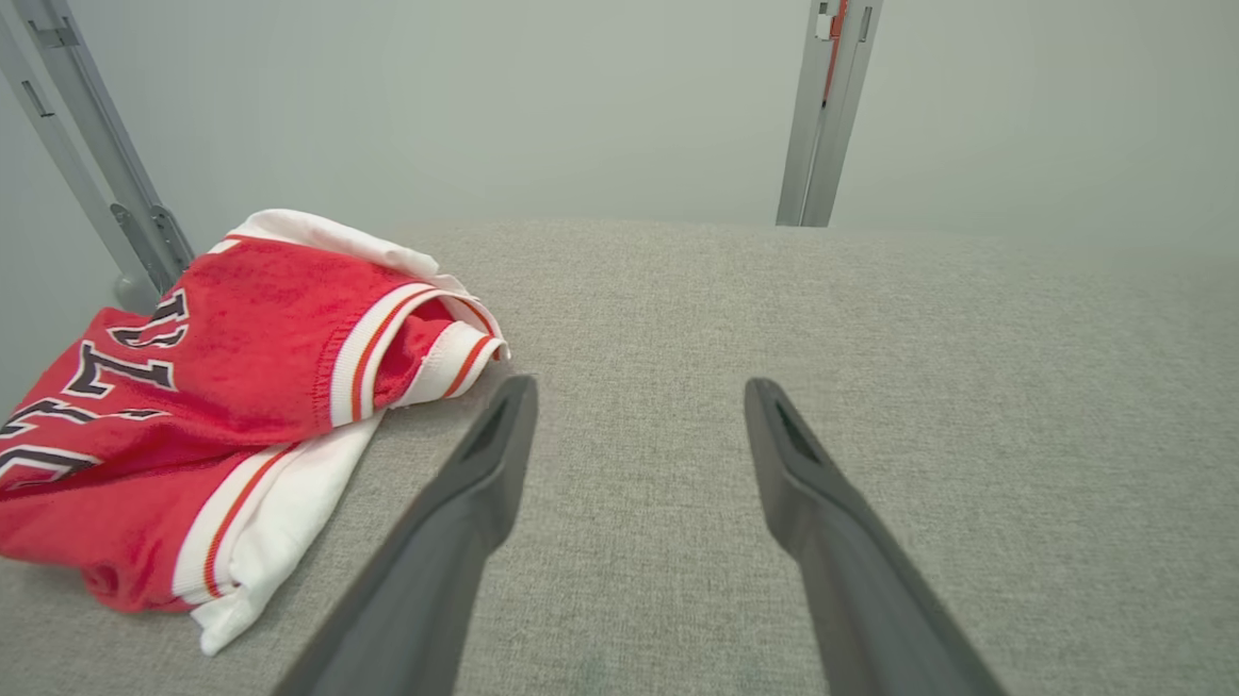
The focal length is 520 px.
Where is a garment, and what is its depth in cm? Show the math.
Position in the image: (159, 475)
Edge pixels: (79, 570), (372, 257)
Size in pixels = sqrt((372 - 79)^2 + (570 - 257)^2) = 429 px
Physical size ≈ 15.2 cm
Distance from the camera = focal length * physical size / size in pixels = 520 * 15.2 / 429 = 18.4 cm
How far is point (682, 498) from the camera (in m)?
0.199
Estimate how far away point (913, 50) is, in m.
0.568
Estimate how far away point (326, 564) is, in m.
0.183
